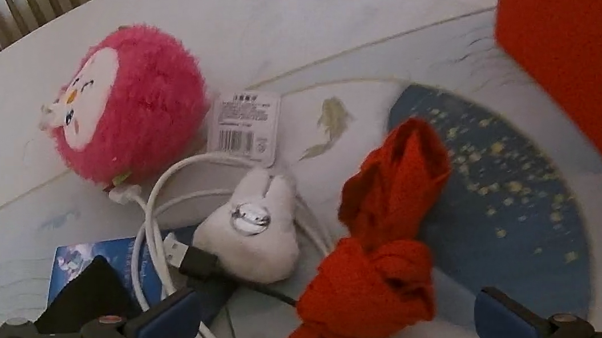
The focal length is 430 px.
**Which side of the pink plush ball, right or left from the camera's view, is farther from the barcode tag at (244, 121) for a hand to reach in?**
Left.

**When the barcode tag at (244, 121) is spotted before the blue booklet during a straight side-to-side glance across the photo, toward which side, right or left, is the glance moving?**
Left.

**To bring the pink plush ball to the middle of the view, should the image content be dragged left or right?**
Right.

